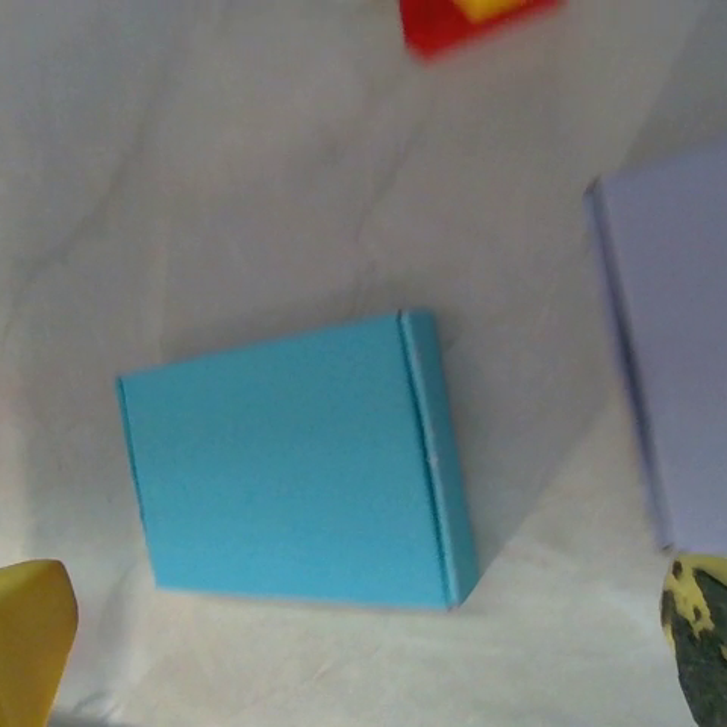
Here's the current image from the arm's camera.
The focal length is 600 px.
Q: In this wrist-cam shot, should you move up or down to point straight at the red block?
A: up
Q: Current distance from fingertips to the box located at [297, 470]? (Unit: inches) Number only.
A: 7.9
Q: how much left or right till im lined up with the red block
(Unit: inches) Number only. Positive means right.
A: +1.2
Q: Along the approach axis only, how far from the fingertips to the red block? (Unit: inches) Number only.
A: 8.4
